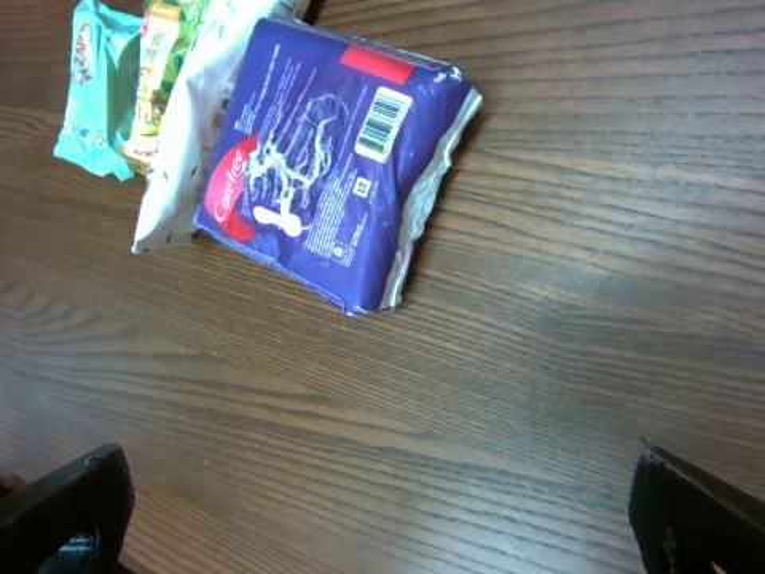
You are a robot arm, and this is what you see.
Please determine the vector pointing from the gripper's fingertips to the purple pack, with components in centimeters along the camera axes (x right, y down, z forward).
(-1.2, -11.9, 15.4)

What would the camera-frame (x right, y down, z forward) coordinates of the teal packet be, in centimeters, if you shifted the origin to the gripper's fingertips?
(-18.8, -21.3, 26.2)

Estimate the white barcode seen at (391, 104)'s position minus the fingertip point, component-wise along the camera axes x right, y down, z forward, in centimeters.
(0.7, -11.9, 14.6)

